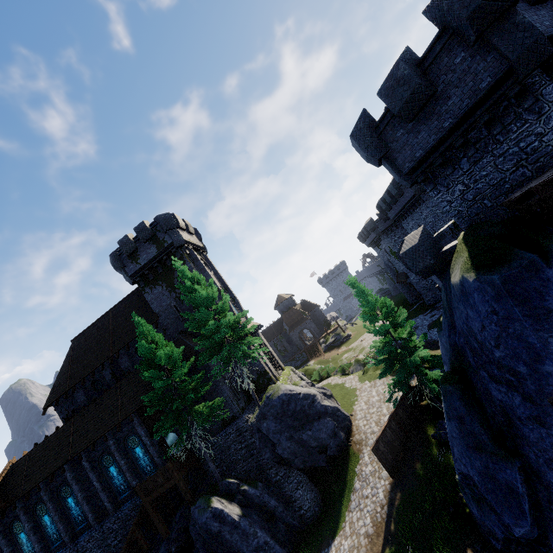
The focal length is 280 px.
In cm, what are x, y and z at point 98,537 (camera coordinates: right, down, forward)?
(-1496, 2195, 2330)

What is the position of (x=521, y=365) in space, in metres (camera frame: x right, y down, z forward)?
(7.68, 2.80, 8.67)

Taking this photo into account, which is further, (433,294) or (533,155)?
(433,294)

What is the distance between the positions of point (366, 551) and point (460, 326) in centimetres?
1277

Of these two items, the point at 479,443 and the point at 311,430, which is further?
the point at 311,430

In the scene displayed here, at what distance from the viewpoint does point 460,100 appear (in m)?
9.63

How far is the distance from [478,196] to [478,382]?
7.42 metres

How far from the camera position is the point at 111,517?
23.4 m

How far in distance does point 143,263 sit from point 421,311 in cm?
4157

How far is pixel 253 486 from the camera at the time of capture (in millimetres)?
19578

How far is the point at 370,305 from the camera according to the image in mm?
19672

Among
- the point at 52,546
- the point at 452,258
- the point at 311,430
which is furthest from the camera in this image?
the point at 52,546

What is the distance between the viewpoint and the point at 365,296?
1977 cm

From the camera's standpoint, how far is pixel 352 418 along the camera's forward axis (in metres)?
22.8

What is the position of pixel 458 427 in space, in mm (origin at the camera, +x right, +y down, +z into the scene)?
(7627, 6322, 11594)

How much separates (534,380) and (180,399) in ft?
65.2

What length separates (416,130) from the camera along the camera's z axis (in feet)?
36.8

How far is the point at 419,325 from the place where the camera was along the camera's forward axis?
130ft

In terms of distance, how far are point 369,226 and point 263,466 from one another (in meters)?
38.8

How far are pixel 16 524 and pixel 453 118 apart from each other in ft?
145

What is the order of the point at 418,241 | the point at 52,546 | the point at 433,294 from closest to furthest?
the point at 418,241 < the point at 52,546 < the point at 433,294

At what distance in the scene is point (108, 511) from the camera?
78.5 feet
